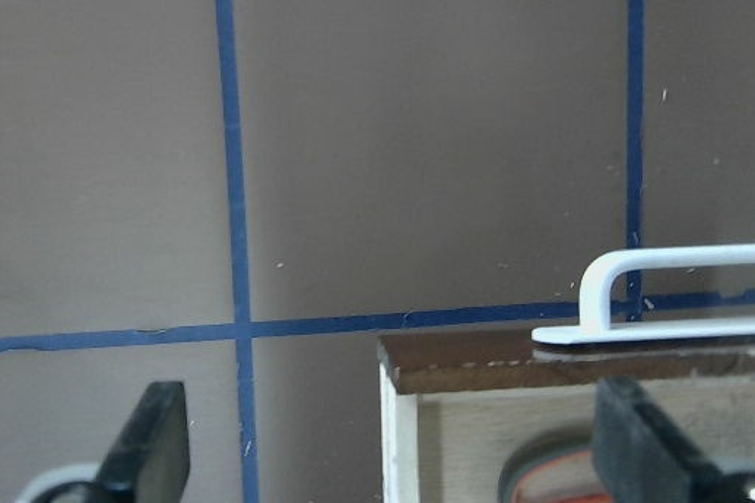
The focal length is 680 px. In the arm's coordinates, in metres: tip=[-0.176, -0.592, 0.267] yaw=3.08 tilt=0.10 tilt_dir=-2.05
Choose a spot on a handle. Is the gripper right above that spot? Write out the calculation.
Handle: pixel (595, 328)
Spot straight below the gripper: (354, 237)
Gap right in the image: about 0.089 m
Gap up in the image: about -0.017 m
Image right, in the arm's axes = (cos(yaw), sin(yaw)) = (cos(3.08), sin(3.08)) = (-0.998, 0.062)
Image up, in the arm's axes = (-sin(yaw), cos(yaw)) = (-0.062, -0.998)
Move = gap right * image right + gap up * image up = 0.089 * (-0.998, 0.062) + (-0.017) * (-0.062, -0.998) = (-0.088, 0.022) m
New position = tip + move = (-0.176, -0.592) + (-0.088, 0.022) = (-0.264, -0.570) m
Distance to move = sqrt((-0.088)^2 + 0.022^2) = 0.091 m
Lined up (within 0.02 m)? 0.091 >= 0.02, so no
